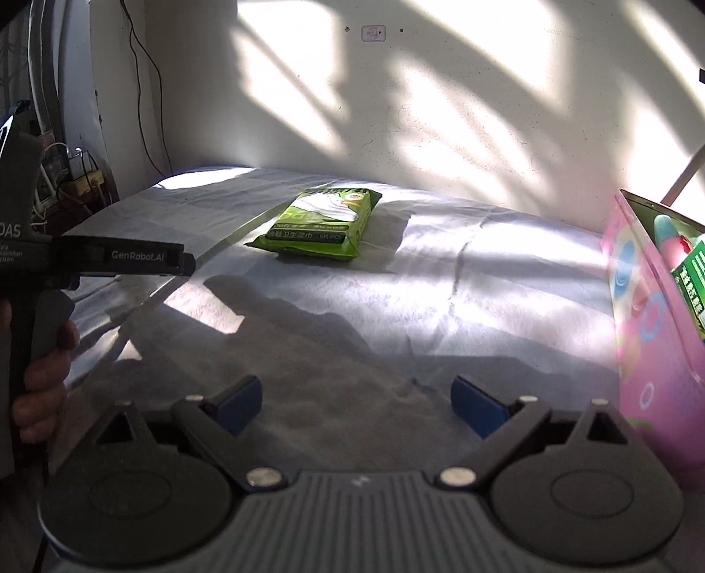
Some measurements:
Question: Say the depth of point (631, 253). Use metres. Tell me briefly.
Answer: The depth of point (631, 253) is 0.179 m.

Question: What's the depth to point (145, 232) in metres? Tell me briefly.
Answer: Point (145, 232) is at a depth of 0.337 m.

Question: How far is point (579, 158) away from point (377, 43) in metres? Tell me briefly.
Answer: Straight-line distance, point (579, 158) to point (377, 43): 0.285 m.

Question: How long would a straight line from point (353, 411) to point (323, 96) be in metres? Use a full sentence.
Answer: In the real scene, point (353, 411) and point (323, 96) are separated by 0.434 m, point to point.

Question: how about point (476, 311), is it farther than 0.09 m from the camera
Return a boolean.
Answer: true

Question: Estimate depth: point (377, 43). Use metres. Tell me briefly.
Answer: The image puts point (377, 43) at a depth of 0.321 m.

Question: Which one is closer up, point (353, 411) or point (323, 96)? Use a full sentence.
Answer: In the comparison between point (353, 411) and point (323, 96), the closer to the camera is point (353, 411).

